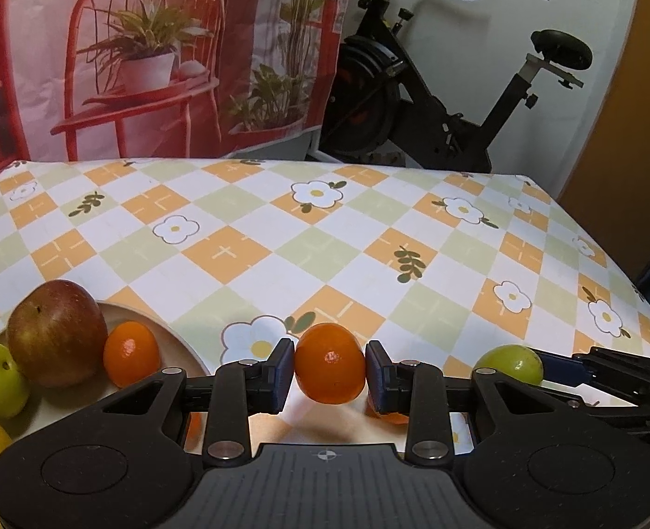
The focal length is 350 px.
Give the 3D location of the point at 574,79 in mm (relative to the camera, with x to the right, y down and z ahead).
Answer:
(760, -565, 741)

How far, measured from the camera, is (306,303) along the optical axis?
0.848ft

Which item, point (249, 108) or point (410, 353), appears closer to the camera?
point (410, 353)

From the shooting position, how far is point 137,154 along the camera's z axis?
0.73 metres

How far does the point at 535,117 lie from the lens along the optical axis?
1.10 meters

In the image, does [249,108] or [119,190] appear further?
[249,108]

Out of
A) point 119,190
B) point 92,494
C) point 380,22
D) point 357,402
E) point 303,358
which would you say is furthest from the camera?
point 380,22

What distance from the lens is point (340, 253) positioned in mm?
307

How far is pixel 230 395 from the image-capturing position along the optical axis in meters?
0.08

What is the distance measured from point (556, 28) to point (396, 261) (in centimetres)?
128.7

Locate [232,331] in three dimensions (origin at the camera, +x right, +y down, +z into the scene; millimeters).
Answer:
(-63, 46, 230)

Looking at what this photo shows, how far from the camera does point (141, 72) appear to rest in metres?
0.61

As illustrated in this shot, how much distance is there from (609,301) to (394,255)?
0.933 ft

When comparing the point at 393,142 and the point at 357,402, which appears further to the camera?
the point at 393,142

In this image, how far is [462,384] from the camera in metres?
0.10

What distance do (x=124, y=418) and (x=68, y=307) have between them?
0.13 m

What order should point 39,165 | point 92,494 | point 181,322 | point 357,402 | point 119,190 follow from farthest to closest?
1. point 39,165
2. point 119,190
3. point 181,322
4. point 357,402
5. point 92,494

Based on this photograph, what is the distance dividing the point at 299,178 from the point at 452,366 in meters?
0.27

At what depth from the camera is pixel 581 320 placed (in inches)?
11.23

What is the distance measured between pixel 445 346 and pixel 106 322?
0.24 m

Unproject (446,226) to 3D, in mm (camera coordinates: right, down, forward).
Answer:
(134, -42, 366)

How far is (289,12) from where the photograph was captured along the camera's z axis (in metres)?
0.83

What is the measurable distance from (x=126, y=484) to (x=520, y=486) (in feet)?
0.22
